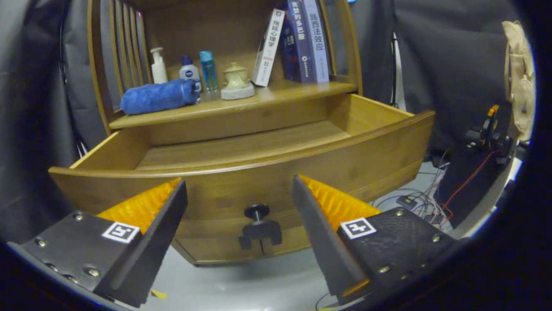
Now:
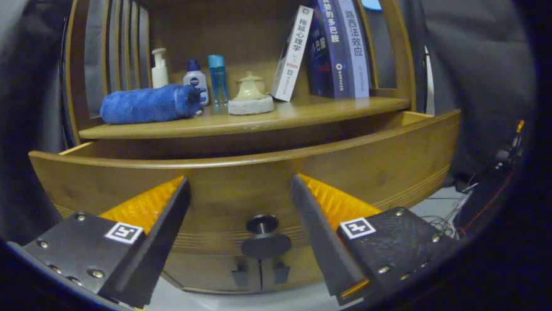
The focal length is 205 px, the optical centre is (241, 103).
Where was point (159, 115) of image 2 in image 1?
[170, 104]
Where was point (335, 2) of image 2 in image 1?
[302, 6]
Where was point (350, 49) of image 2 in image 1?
[313, 45]
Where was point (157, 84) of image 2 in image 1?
[157, 78]
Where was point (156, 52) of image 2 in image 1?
[154, 51]
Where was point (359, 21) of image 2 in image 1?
[321, 22]
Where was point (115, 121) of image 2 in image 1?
[135, 112]
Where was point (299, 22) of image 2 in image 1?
[273, 23]
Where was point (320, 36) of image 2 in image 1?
[290, 34]
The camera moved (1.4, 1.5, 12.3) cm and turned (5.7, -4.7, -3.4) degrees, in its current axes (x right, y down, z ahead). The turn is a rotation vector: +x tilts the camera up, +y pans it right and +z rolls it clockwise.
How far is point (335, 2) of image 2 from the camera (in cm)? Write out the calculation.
Same point in image 1: (302, 6)
Lens distortion: too large to triangulate
Depth ≈ 35.3 cm
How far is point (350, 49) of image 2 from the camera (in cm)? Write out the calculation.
Same point in image 1: (313, 45)
Lens distortion: too large to triangulate
Depth ≈ 35.1 cm
